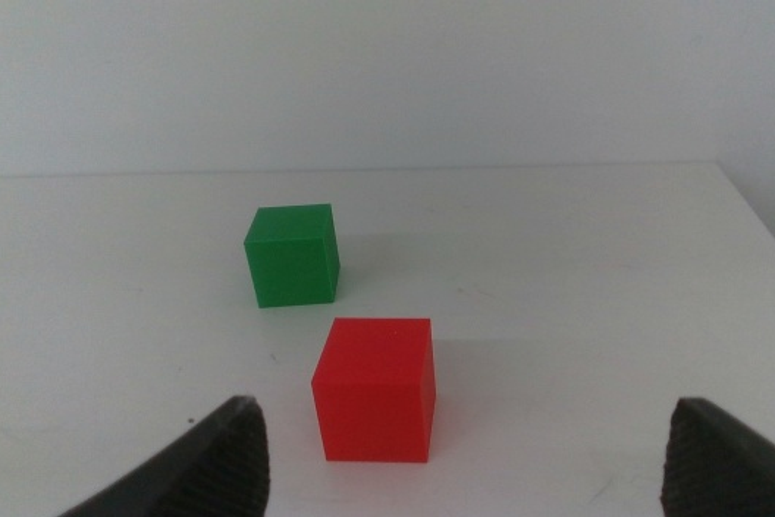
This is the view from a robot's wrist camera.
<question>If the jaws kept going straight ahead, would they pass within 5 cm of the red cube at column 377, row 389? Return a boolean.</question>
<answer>False</answer>
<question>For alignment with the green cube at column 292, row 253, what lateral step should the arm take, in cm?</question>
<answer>9.7 to the left</answer>
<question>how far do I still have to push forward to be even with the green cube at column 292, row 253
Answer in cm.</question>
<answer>29.6</answer>
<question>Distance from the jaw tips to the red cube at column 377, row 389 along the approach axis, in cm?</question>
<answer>15.6</answer>
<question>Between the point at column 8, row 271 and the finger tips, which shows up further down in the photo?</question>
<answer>The finger tips</answer>
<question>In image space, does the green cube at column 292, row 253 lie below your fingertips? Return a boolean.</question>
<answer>False</answer>
